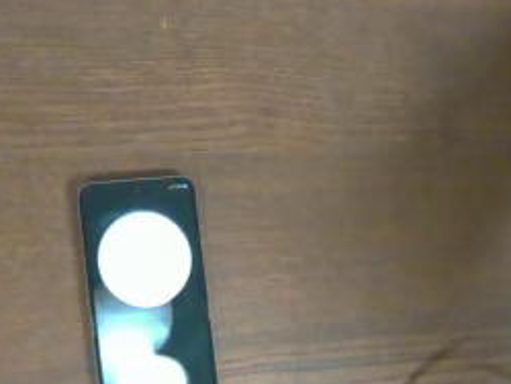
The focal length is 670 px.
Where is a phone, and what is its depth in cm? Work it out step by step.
Pixel: (152, 333)
Edge pixels: (93, 326), (206, 313)
Apparent span = √((206 − 93)² + (326 − 313)²) = 114 px
Real span ≈ 6.9 cm
Depth = focal length × real span ÷ apparent span = 670 × 6.9 ÷ 114 = 40.6 cm
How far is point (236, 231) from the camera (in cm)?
42.2
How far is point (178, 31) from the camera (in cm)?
42.5
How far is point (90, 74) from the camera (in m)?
0.405
